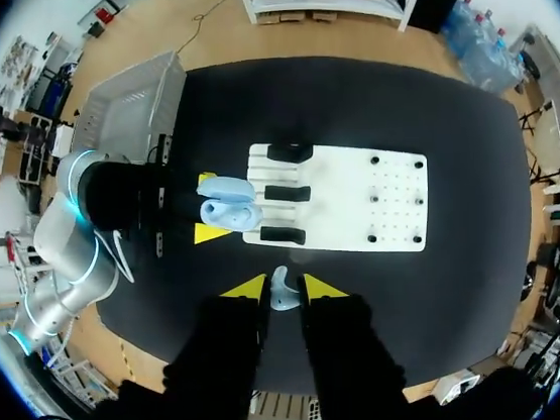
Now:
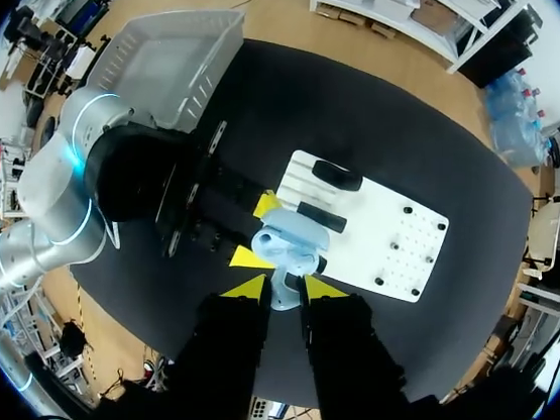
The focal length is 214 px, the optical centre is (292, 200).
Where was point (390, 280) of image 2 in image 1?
[384, 234]
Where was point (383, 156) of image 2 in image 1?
[334, 121]
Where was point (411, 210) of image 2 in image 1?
[377, 159]
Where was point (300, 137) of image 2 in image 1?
[253, 133]
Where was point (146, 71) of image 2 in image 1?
[117, 127]
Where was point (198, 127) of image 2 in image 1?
[169, 157]
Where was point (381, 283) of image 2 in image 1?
[375, 239]
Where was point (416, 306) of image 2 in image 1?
[425, 254]
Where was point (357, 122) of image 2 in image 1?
[299, 101]
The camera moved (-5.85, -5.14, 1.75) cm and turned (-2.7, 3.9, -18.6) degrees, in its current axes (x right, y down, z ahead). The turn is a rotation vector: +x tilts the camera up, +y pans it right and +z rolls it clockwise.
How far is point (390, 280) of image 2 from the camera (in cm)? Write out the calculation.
In image 1: (384, 234)
Lens distortion: too large to triangulate
Depth ≈ 30.2 cm
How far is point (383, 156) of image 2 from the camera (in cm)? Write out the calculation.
In image 1: (334, 121)
Lens distortion: too large to triangulate
Depth ≈ 31.4 cm
